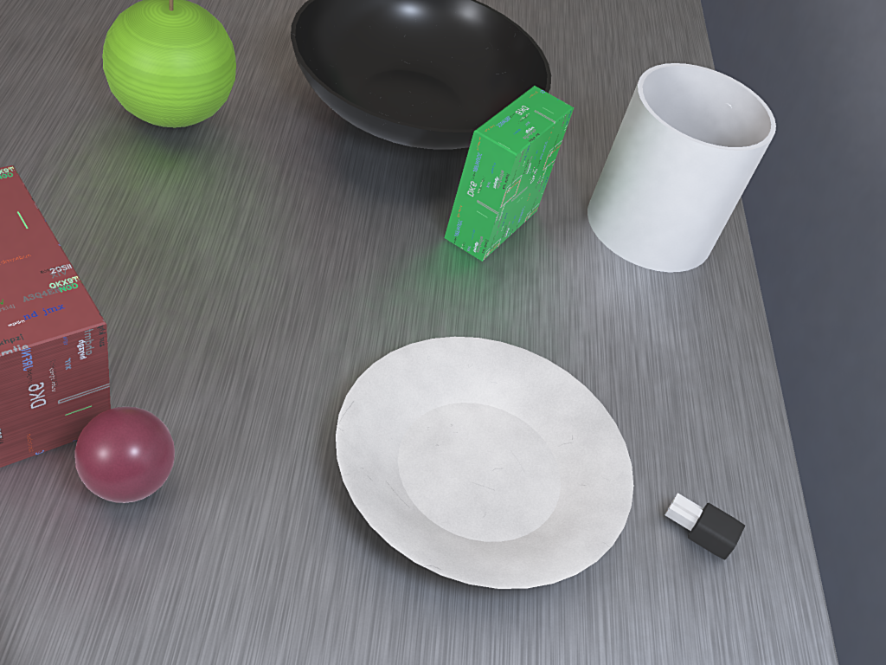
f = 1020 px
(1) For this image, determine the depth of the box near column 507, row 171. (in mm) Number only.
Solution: 575
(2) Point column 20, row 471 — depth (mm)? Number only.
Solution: 463
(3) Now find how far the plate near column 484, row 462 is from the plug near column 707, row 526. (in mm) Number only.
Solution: 114
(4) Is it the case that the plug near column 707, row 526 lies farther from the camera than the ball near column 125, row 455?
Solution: yes
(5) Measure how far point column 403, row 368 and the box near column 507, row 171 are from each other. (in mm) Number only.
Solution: 131
